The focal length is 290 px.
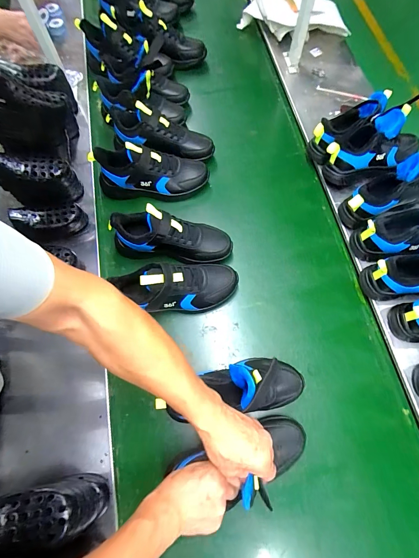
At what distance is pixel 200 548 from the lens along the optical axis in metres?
0.485

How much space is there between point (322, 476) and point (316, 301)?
1.100ft

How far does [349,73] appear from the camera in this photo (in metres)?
0.791

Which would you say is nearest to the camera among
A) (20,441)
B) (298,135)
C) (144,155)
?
(20,441)

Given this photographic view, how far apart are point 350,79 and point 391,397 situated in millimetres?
836

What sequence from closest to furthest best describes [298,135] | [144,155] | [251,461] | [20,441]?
1. [251,461]
2. [20,441]
3. [144,155]
4. [298,135]

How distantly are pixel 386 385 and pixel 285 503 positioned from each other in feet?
0.974

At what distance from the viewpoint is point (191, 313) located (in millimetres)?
655

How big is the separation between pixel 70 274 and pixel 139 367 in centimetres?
12.5

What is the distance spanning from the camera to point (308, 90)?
0.799 metres

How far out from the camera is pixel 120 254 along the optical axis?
69.2cm

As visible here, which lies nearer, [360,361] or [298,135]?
[360,361]

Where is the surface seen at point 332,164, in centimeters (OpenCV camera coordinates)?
(28.5, -26.6, 66.3)

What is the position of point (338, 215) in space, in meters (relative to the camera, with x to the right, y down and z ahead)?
(0.312, -0.154, 0.688)

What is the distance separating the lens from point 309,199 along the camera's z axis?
739 mm

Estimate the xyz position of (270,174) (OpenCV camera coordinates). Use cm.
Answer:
(16.8, -28.7, 78.3)

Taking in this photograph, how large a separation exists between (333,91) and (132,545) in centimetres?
103.4

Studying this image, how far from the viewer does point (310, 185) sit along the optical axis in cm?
75.6

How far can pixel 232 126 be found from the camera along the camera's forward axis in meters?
0.873

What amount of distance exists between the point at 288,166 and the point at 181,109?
349mm

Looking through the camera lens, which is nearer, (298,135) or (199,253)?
(199,253)

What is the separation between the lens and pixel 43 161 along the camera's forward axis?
2.013ft

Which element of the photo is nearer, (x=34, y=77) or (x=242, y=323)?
(x=242, y=323)
